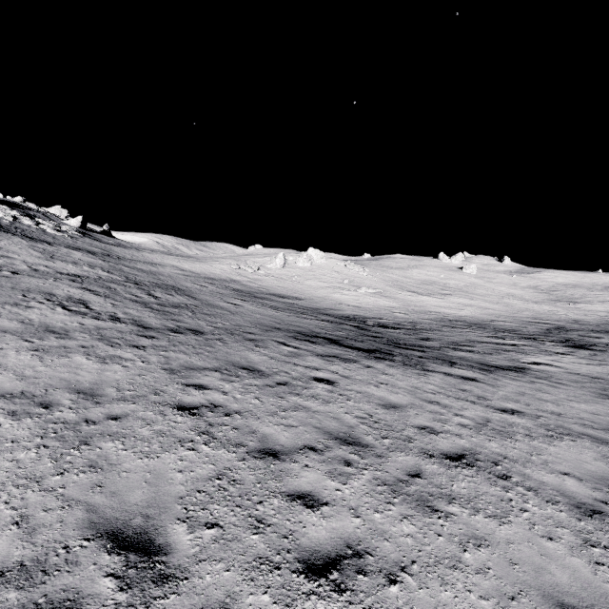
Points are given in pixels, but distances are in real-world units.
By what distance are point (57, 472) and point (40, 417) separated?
169cm

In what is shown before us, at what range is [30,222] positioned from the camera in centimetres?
3359

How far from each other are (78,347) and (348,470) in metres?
8.13

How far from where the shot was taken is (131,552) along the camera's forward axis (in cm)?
352

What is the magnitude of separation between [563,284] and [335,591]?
90.8m

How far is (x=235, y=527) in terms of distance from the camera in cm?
404

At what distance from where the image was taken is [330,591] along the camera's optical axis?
3449mm

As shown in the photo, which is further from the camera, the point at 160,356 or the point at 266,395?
the point at 160,356

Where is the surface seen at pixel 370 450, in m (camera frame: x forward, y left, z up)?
(6.26, -1.36, -3.00)

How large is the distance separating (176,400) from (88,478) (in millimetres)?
2513

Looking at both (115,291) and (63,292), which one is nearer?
(63,292)

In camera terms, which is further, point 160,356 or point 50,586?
point 160,356

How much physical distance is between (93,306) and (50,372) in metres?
6.57

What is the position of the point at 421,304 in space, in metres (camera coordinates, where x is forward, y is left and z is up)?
(38.88, -14.88, 0.06)

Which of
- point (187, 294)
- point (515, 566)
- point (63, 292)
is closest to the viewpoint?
point (515, 566)

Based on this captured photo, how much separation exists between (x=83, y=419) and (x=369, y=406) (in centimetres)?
644

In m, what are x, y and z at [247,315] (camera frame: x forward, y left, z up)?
(17.23, 3.20, -0.62)

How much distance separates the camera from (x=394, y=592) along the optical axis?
3547 mm

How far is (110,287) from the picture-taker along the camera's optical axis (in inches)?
666

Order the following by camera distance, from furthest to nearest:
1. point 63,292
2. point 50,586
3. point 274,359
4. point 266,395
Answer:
1. point 63,292
2. point 274,359
3. point 266,395
4. point 50,586

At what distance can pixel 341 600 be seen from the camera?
11.1 ft

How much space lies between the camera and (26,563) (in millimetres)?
3234

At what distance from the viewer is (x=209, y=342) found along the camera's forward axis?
36.9 feet
